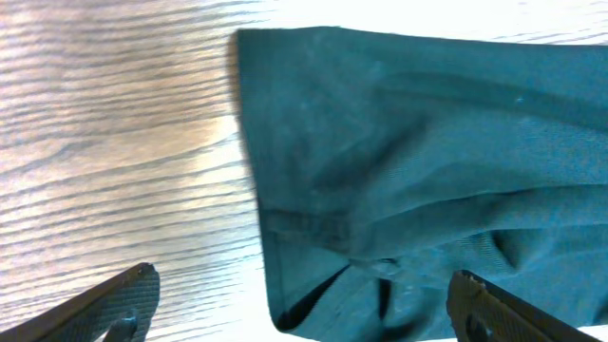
[INFO] jaw tip to the dark fabric at x=427, y=139 distance (cm): 12
